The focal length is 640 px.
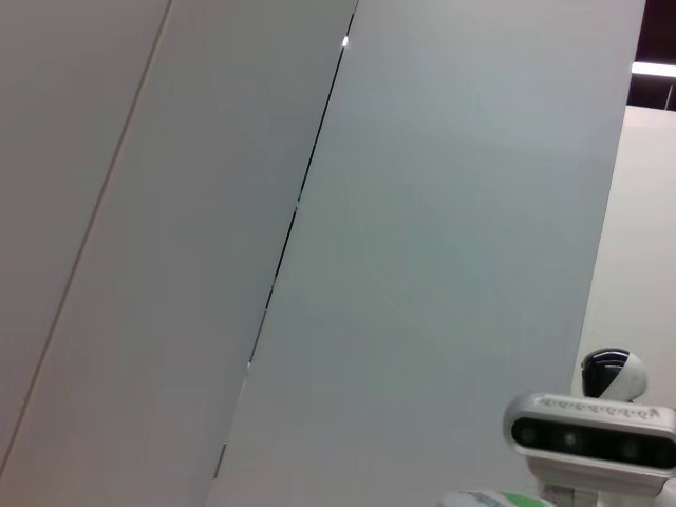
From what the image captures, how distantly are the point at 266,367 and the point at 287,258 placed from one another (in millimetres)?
151

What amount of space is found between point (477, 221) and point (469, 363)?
0.18 meters

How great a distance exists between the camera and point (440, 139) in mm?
877

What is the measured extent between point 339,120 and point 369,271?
22.7 centimetres

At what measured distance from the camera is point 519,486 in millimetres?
749

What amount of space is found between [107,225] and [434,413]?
46.7 cm

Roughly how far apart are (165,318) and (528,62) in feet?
1.92

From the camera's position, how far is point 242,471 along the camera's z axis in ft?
2.74

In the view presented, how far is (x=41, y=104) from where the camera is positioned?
1.364 ft

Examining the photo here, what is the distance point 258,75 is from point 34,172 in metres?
0.32

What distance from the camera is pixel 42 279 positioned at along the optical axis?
0.46m

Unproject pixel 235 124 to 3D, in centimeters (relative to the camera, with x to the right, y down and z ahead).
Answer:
(-9.9, -13.7, 66.8)

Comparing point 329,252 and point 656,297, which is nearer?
point 329,252

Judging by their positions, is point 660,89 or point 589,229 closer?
point 589,229

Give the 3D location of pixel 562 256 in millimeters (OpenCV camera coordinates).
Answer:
(287, 0, 804)

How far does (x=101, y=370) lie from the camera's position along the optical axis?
21.80 inches

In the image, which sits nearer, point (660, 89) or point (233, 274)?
point (233, 274)

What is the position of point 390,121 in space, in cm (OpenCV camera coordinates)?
(8.3, -18.8, 90.2)

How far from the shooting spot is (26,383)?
18.44 inches

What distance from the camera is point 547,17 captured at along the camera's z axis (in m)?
0.88

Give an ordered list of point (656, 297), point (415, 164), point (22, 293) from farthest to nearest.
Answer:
point (656, 297), point (415, 164), point (22, 293)

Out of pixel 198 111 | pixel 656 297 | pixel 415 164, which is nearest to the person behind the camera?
pixel 198 111

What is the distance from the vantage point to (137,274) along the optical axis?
1.856ft
